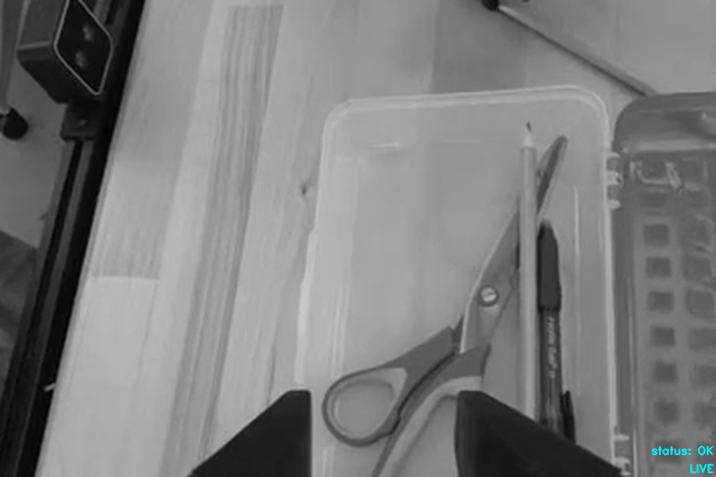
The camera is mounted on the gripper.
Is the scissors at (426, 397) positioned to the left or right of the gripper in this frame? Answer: Should be right.
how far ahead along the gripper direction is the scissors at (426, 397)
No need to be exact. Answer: About 7 in, forward only.
